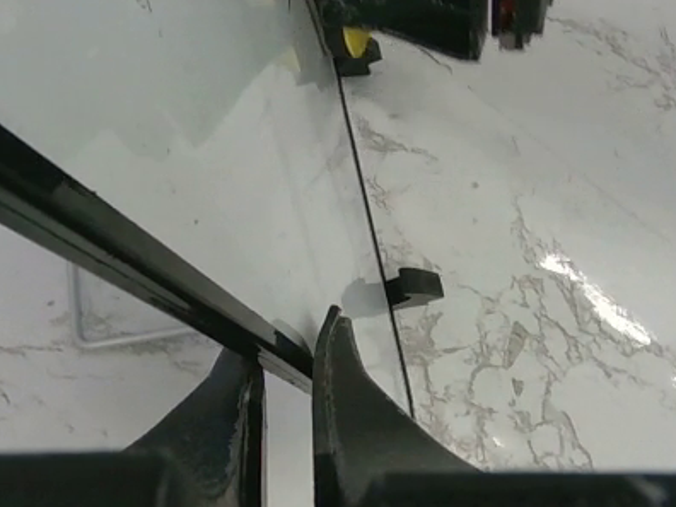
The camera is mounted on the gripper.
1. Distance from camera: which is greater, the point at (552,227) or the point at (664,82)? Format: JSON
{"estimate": "point at (664,82)"}
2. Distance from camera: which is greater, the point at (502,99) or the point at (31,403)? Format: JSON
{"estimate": "point at (502,99)"}
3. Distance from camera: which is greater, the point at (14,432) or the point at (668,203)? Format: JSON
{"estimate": "point at (668,203)"}
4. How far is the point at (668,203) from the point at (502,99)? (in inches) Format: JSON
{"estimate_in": 4.4}
